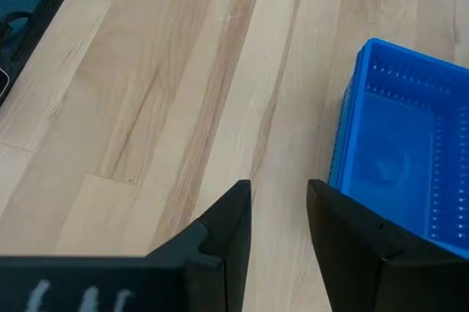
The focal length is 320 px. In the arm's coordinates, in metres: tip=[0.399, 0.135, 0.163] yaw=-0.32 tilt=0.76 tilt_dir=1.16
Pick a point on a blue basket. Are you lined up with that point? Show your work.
Blue basket: at (415, 159)
Where the gripper would land if lowered vertically: (244, 236)
Gap right in the picture ≈ 0.161 m
Gap up in the picture ≈ 0.070 m
Picture right, in the arm's axes = (cos(yaw), sin(yaw)) = (cos(-0.32), sin(-0.32)) = (0.949, -0.315)
Picture up, in the arm's axes = (-sin(yaw), cos(yaw)) = (0.315, 0.949)
Move = gap right × picture right + gap up × picture up = 0.161 × (0.949, -0.315) + 0.070 × (0.315, 0.949) = (0.175, 0.016) m
New position = tip + move = (0.399, 0.135) + (0.175, 0.016) = (0.574, 0.151) m
Length of the move = √(0.175² + 0.016²) = 0.176 m
Lined up (within 0.02 m)? 0.176 ≥ 0.02, so no
